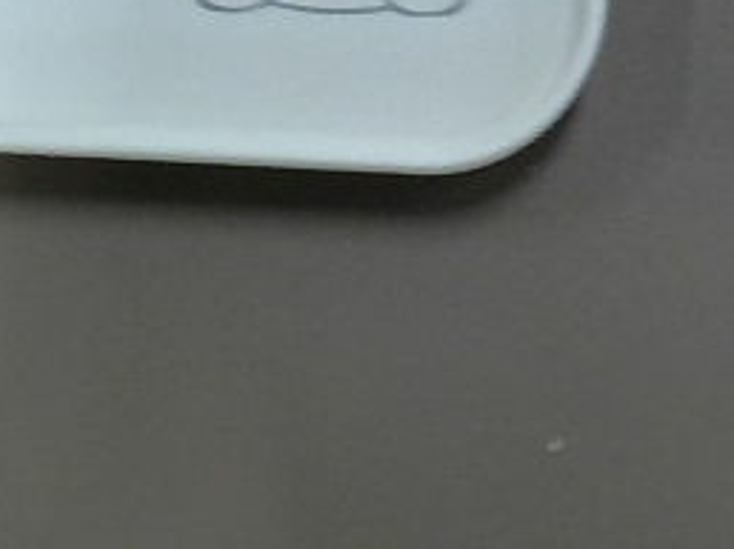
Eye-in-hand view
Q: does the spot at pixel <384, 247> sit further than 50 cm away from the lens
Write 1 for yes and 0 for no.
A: 0
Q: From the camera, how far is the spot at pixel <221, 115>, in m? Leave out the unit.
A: 0.281
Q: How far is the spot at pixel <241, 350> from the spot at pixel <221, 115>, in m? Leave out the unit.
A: 0.049
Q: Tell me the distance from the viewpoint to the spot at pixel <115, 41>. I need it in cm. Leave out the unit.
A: 29.0
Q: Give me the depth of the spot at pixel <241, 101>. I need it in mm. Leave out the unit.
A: 281
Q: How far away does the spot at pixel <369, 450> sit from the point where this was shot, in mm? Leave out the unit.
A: 267
